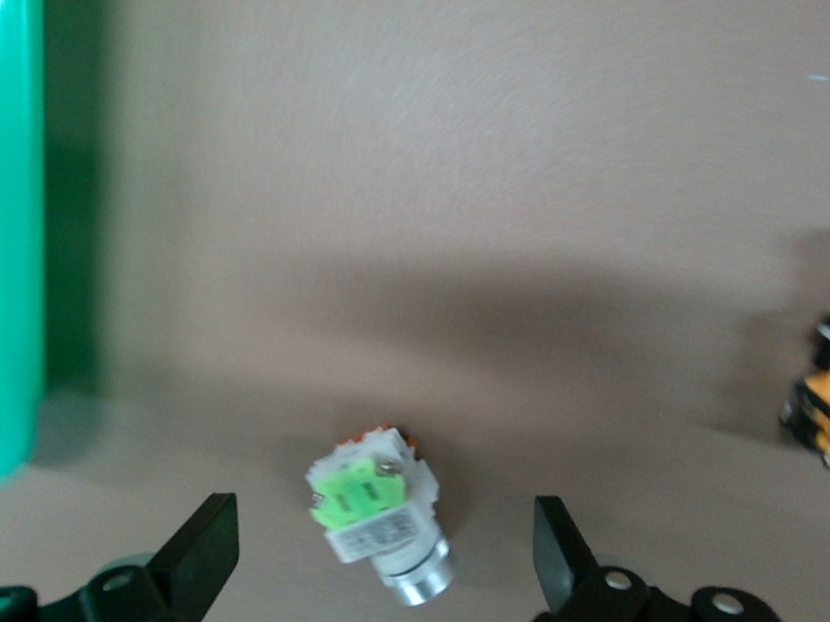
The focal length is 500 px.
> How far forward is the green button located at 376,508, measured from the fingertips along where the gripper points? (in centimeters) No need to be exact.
2 centimeters
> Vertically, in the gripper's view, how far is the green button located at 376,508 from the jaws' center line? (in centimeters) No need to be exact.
Down: 1 centimeter
